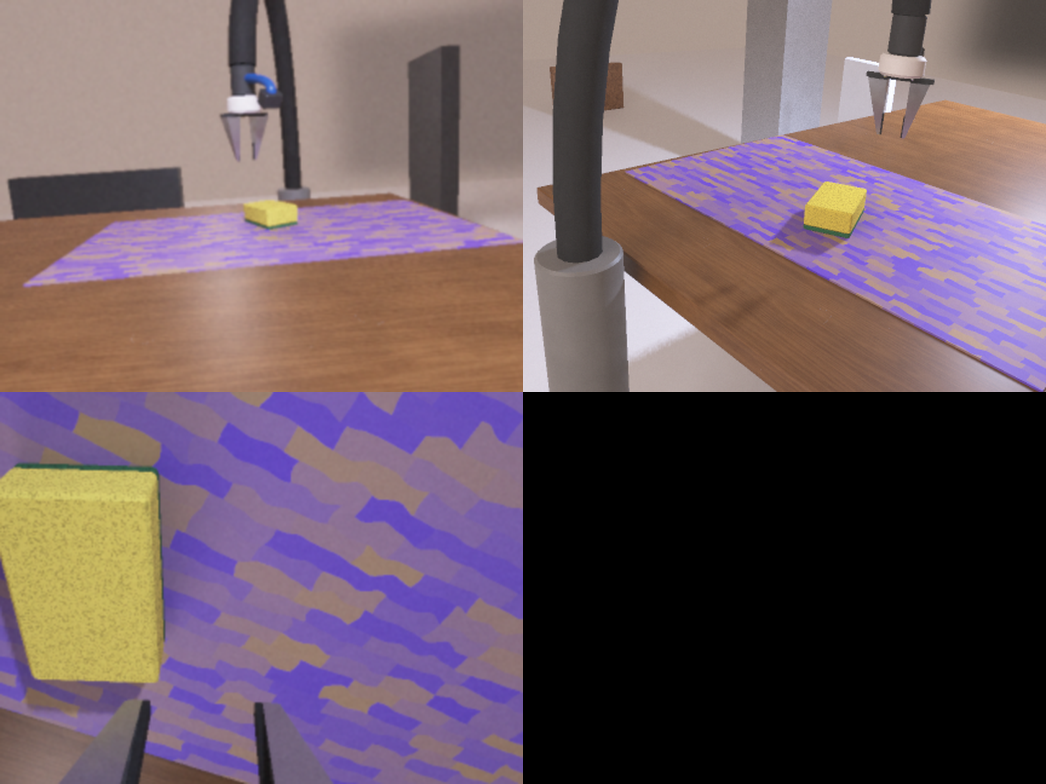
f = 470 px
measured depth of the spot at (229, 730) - 297mm
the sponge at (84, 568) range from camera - 186mm
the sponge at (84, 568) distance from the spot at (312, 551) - 108mm
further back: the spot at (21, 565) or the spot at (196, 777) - The spot at (196, 777)
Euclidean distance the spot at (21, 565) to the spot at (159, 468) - 72mm
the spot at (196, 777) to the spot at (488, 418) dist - 272mm
